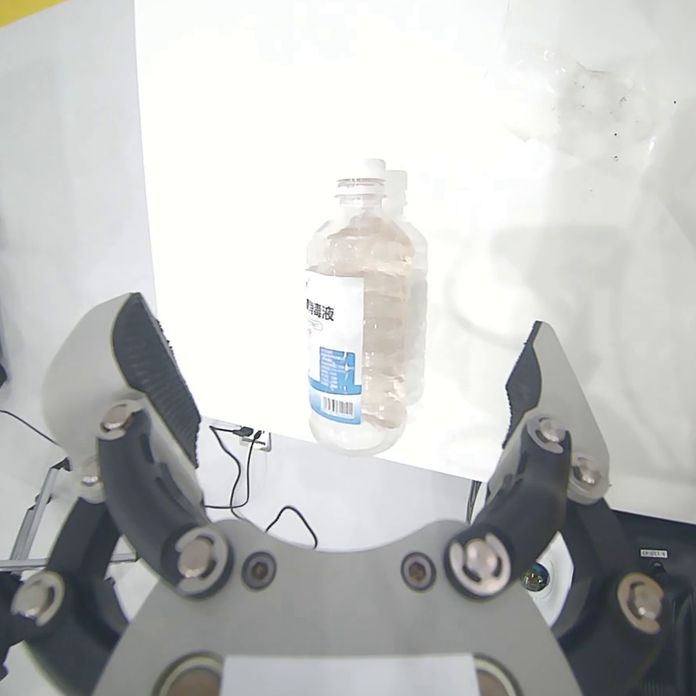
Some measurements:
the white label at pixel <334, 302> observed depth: 0.210 meters
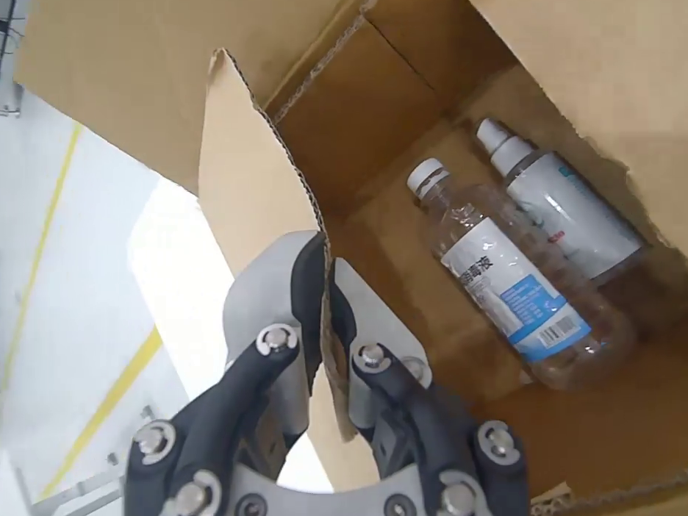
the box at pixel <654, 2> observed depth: 0.118 meters
